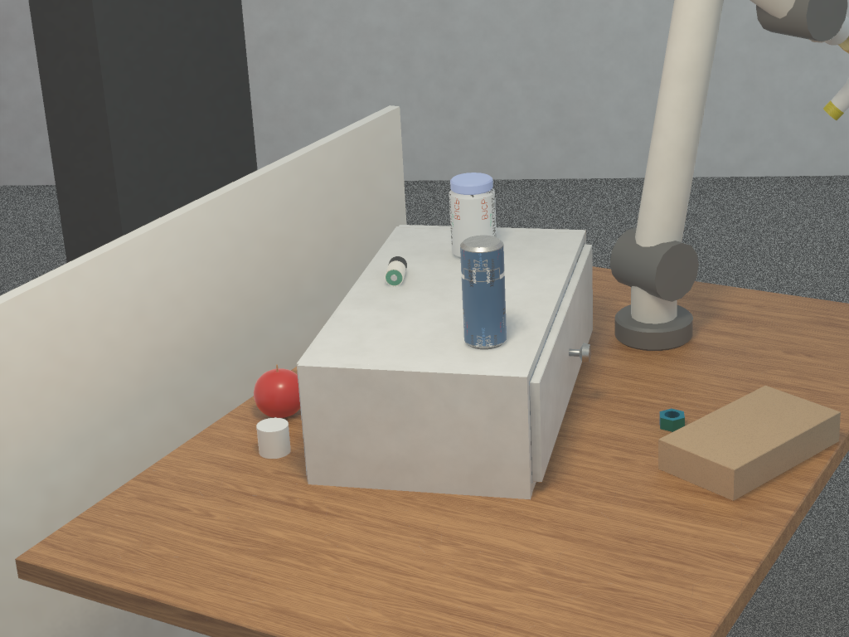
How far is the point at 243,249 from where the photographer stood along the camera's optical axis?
240.1cm

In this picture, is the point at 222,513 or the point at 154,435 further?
the point at 154,435

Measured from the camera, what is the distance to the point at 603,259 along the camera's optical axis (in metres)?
4.470

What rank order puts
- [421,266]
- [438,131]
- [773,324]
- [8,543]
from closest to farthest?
[8,543] → [421,266] → [773,324] → [438,131]

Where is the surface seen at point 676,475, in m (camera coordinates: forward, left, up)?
(1.963, -0.314, -0.196)

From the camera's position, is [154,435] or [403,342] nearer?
[403,342]

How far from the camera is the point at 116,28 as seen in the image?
9.865 feet

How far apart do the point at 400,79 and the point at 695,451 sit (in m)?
3.342

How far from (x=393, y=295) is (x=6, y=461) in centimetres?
55.0

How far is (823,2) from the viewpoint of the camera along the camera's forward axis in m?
2.246

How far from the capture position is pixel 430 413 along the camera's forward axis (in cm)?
191.5

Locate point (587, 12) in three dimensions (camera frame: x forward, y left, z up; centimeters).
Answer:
(495.6, -51.3, 96.4)

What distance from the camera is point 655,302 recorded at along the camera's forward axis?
7.587 ft

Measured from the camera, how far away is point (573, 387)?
7.164ft

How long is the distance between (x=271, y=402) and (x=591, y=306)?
0.517 metres

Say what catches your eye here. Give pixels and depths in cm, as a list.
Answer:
- cylinder [274, 438]: 205.3 cm
- battery [395, 271]: 215.3 cm

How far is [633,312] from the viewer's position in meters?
2.345

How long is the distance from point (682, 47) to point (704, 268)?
220.2cm
